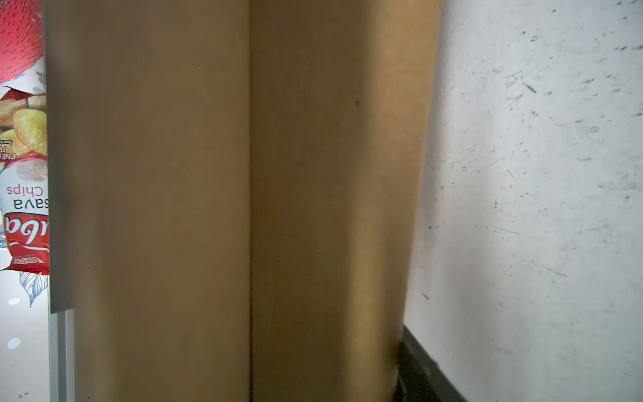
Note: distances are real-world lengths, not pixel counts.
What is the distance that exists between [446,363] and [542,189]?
6.64 inches

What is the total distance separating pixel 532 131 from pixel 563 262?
0.281 ft

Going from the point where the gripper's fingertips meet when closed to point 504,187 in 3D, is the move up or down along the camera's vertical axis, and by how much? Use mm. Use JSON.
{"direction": "up", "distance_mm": 57}

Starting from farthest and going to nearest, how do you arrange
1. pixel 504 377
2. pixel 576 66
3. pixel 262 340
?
pixel 504 377 → pixel 576 66 → pixel 262 340

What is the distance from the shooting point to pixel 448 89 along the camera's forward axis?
213mm

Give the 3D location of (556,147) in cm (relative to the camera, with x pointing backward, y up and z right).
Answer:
(-15.1, 3.0, 15.8)

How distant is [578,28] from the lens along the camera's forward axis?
14.3cm

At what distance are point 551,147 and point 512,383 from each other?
165 millimetres

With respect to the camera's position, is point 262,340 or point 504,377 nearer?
point 262,340

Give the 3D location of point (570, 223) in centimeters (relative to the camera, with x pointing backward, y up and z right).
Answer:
(-14.6, -1.7, 16.1)

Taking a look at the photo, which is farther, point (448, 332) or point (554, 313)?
point (448, 332)

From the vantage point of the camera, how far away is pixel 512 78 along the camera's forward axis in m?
0.171

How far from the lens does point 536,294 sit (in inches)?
6.31

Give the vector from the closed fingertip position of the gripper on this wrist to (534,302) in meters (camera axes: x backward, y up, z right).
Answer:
(-0.067, -0.020, 0.153)

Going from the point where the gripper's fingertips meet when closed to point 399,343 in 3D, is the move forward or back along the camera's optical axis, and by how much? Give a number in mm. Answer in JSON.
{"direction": "back", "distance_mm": 22}

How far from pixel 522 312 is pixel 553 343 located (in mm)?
21

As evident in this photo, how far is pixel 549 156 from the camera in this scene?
0.154 meters

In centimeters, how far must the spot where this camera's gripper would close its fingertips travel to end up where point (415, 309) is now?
19.5

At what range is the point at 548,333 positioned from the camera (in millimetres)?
155

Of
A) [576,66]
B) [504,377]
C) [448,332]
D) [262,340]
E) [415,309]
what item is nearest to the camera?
[262,340]

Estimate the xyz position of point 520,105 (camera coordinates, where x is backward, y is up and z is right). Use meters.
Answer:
(-0.167, 0.063, 0.149)

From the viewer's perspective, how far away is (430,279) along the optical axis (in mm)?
230

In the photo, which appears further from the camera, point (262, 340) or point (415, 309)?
point (415, 309)

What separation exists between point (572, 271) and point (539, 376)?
74 mm

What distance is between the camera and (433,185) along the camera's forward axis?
0.742ft

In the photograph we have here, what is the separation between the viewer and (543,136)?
0.157m

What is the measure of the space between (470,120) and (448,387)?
199 millimetres
